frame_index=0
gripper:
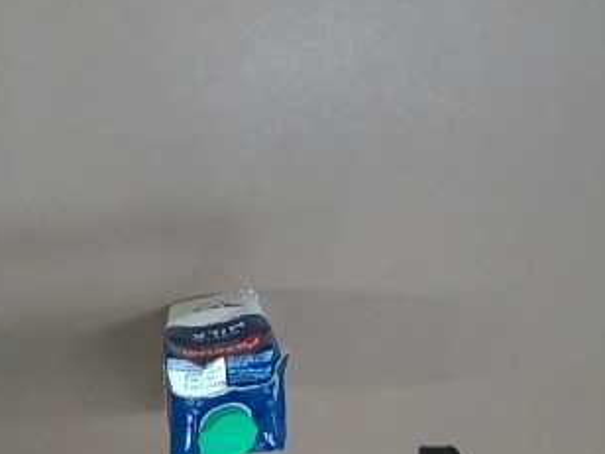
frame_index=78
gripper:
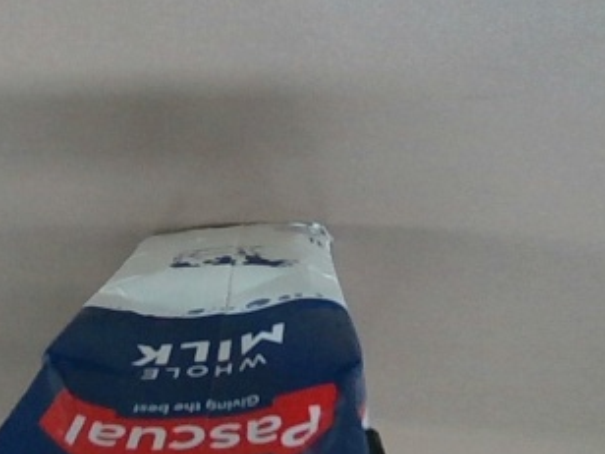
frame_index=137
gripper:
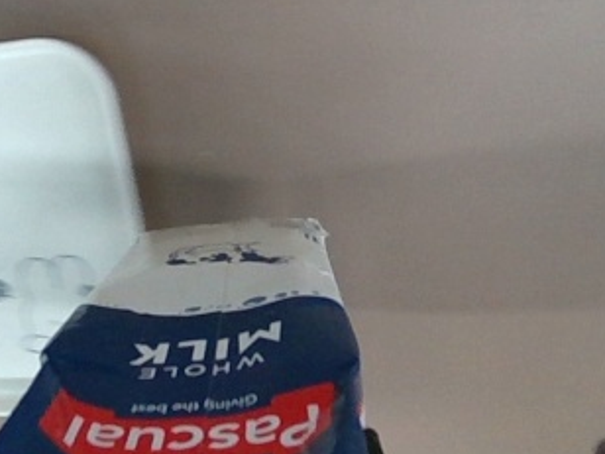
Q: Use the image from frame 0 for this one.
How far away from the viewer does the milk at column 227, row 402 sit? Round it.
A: 44 cm
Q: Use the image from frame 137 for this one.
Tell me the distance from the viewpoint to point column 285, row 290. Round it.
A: 21 cm
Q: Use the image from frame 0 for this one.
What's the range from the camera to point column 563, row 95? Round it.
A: 64 cm
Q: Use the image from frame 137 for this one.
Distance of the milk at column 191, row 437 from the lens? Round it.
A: 14 cm
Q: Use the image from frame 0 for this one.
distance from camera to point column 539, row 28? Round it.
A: 63 cm
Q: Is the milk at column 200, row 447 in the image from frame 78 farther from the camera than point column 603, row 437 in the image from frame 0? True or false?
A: false
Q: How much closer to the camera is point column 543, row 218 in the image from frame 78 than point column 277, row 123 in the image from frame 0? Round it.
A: 33 cm
